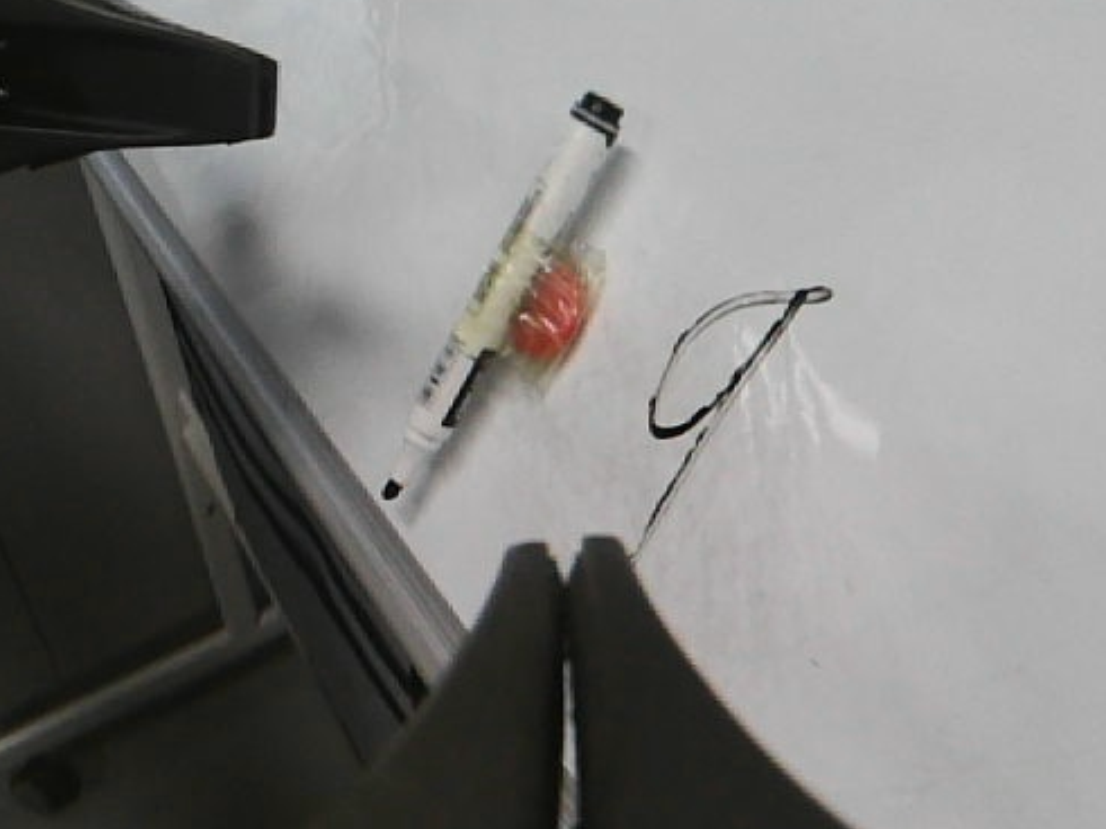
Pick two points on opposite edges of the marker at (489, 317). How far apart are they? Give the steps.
True span ≈ 13.6 cm
Endpoints: (391, 499), (608, 101)
Span in pixels = √((608 - 391)² + (499 - 101)²) = 453 px
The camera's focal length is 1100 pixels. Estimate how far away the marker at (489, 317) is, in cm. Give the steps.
Distance from the camera = focal length × true span / span in pixels = 1100 × 13.6 / 453 = 33.0 cm
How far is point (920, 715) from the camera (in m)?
0.23
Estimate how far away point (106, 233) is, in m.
0.91
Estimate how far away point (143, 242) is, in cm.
52.9
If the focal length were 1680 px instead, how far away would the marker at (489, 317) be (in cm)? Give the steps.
Distance from the camera = focal length × true span / span in pixels = 1680 × 13.6 / 453 = 50.4 cm
